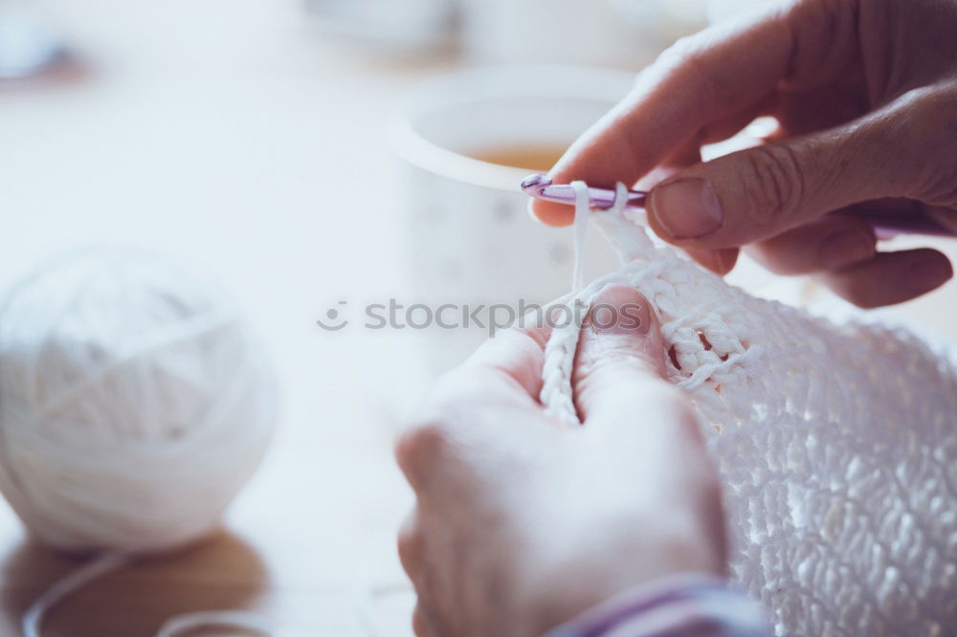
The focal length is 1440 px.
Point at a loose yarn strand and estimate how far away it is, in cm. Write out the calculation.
Position in the image: (580, 231)
Edges: (577, 291), (582, 182)
Apparent size = sqrt((582 - 577)**2 + (291 - 182)**2) = 109 px
Real size ~ 2.7 cm
Depth = focal length * real size / apparent size = 1440 * 2.7 / 109 = 35.7 cm
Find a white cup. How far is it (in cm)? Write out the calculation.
Position in the image: (489, 195)
Edges: (443, 364), (526, 66)
Apparent size = sqrt((526 - 443)**2 + (364 - 66)**2) = 309 px
Real size ~ 9.7 cm
Depth = focal length * real size / apparent size = 1440 * 9.7 / 309 = 45.2 cm
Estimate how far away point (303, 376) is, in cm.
51.6
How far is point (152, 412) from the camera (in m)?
0.417
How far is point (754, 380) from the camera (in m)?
0.355
